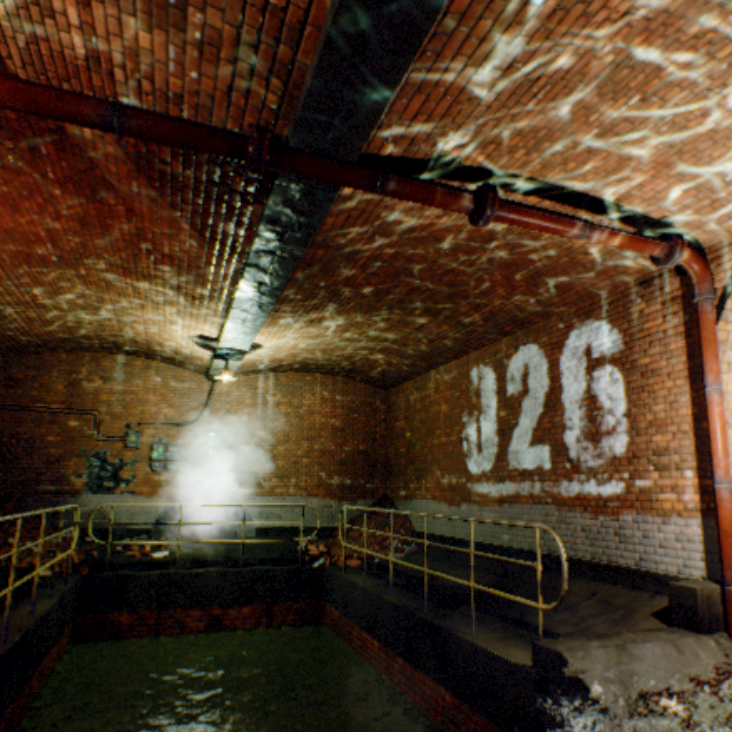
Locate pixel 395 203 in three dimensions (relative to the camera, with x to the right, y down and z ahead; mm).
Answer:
(324, -1703, 5733)

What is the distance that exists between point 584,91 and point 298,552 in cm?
1117

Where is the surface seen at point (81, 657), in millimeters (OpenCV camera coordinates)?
(-5186, 5353, 9720)

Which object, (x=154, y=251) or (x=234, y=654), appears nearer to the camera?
(x=154, y=251)

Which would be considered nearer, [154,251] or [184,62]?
[184,62]

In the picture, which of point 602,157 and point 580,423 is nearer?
point 602,157

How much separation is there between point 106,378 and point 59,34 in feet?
33.4

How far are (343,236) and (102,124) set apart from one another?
289cm

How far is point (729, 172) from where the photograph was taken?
16.6ft

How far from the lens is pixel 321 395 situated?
14.7 meters

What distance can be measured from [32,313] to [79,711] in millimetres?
6693

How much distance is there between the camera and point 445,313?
9.46 metres

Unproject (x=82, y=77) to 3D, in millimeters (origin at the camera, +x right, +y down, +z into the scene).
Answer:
(-2192, -2229, 4378)

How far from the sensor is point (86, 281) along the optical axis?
8.62m

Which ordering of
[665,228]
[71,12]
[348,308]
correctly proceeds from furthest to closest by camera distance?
[348,308], [665,228], [71,12]

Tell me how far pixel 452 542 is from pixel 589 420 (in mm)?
4473

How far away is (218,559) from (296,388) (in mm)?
4786

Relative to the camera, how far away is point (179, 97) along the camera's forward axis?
4372mm

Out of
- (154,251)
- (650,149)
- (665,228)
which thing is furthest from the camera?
(154,251)

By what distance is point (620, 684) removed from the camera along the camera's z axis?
4.15 meters

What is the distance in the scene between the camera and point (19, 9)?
3.83m

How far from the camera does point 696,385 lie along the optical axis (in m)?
6.04

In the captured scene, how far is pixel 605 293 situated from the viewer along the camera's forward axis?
24.9ft
